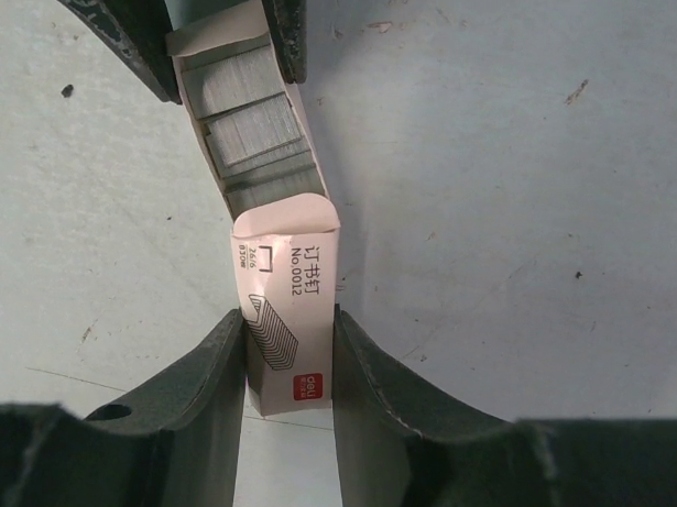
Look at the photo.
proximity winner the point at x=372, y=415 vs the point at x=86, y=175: The point at x=372, y=415
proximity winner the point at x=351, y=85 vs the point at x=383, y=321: The point at x=351, y=85
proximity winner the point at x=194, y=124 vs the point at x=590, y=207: The point at x=194, y=124
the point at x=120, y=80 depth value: 13 cm
